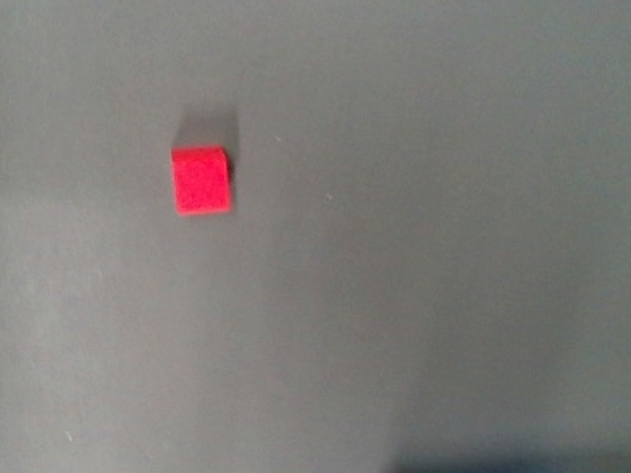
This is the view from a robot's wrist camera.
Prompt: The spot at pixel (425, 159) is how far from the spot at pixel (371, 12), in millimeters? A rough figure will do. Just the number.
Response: 110

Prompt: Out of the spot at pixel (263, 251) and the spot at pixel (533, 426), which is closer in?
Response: spot at pixel (263, 251)

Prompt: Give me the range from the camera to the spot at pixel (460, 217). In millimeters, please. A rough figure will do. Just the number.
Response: 495

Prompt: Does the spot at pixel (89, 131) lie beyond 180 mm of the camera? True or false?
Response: true

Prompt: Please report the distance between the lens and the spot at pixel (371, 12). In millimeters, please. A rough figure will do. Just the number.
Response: 423

